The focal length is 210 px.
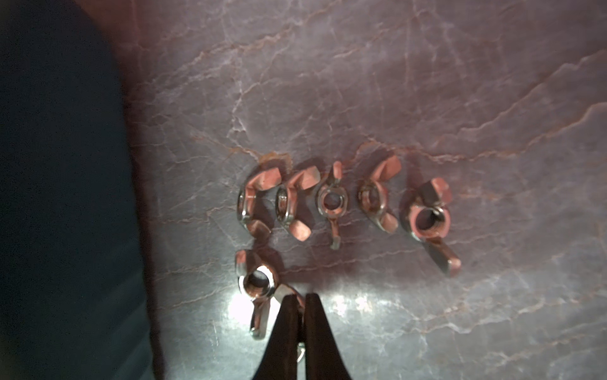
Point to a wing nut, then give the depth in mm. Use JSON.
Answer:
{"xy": [258, 284], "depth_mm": 109}

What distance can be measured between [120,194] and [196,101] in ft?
0.17

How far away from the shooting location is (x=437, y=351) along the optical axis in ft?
0.36

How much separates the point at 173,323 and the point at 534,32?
0.715 feet

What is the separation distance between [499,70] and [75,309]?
186 millimetres

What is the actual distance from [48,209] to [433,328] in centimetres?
16.2

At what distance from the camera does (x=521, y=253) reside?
103mm

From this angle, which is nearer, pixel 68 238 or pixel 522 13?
pixel 68 238

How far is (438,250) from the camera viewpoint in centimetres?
9.2

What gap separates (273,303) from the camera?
109mm

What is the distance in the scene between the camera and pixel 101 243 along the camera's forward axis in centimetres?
8.1

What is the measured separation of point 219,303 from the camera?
114mm

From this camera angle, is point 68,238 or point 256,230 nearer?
point 68,238

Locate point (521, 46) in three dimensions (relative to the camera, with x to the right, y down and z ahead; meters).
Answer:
(0.098, -0.058, 0.093)

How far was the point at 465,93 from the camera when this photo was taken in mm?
97

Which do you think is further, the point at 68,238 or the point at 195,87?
the point at 195,87

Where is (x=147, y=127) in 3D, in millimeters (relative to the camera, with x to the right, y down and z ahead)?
(-75, -27, 105)

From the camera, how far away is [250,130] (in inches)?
4.05
